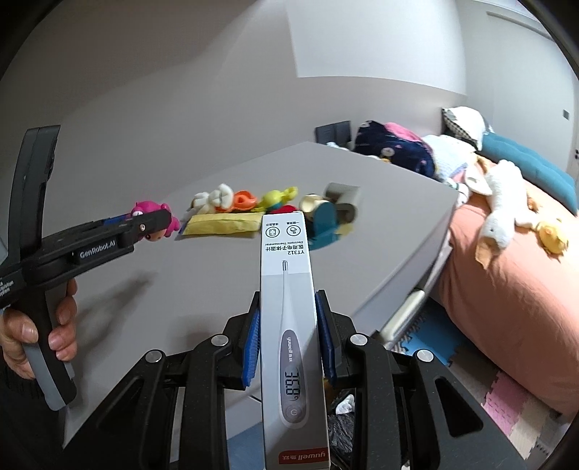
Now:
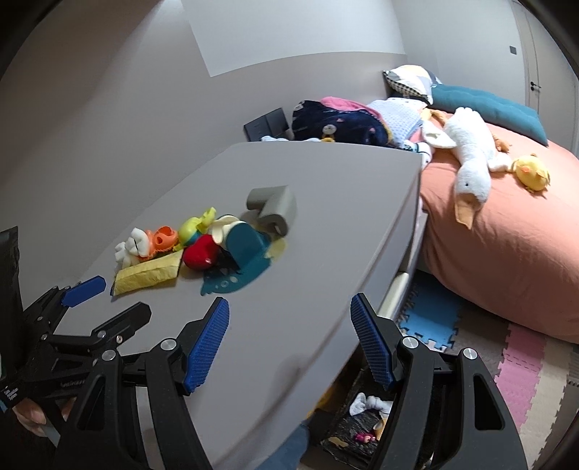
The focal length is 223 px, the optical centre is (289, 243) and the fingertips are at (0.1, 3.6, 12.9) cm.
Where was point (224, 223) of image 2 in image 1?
[315, 199]
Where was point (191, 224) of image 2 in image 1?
[276, 194]
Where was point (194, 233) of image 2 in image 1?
[278, 202]
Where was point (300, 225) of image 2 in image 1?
[363, 219]
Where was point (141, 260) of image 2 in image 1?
[218, 211]
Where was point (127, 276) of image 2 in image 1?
[205, 220]
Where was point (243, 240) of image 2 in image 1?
[324, 216]
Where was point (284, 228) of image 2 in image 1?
[352, 217]
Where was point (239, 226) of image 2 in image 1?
[325, 204]
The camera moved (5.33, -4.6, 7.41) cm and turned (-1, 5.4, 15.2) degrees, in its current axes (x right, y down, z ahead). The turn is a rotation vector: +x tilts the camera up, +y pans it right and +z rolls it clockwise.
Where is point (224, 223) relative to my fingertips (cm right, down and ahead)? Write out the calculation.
Same point in image 1: (315, 199)
Lens distortion: small
Without the rotation = (315, 199) rotated by (1, -5.4, -15.2) degrees = (281, 193)
Disparity in x = 281 - 224 = 57 px
Pixels from centre = 281 - 289 = -8 px
Depth = (focal length * move right - pixels from centre * move ahead) / disparity = (223 * 5.33 - (-8) * 7.41) / 57 = (1188.59 - (-59.28)) / 57 = 1247.87 / 57 = 21.9 cm
Right of the camera ≈ -6.6 cm
Down from the camera ≈ -2.0 cm
From the fingertips = (right, down, depth) - fingertips = (-6.6, -2.0, 21.9) - (0.1, 3.6, 12.9) = (-6.7, -5.6, 9.0) cm
Between the fingers? no
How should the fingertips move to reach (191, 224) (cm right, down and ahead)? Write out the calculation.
Same point in image 1: (276, 194)
Lens distortion: too large to triangulate
Depth by eye ≈ 26.7 cm
Right of the camera ≈ -12.7 cm
Down from the camera ≈ -2.5 cm
From the fingertips = (right, down, depth) - fingertips = (-12.7, -2.5, 26.7) - (0.1, 3.6, 12.9) = (-12.8, -6.1, 13.8) cm
Between the fingers? no
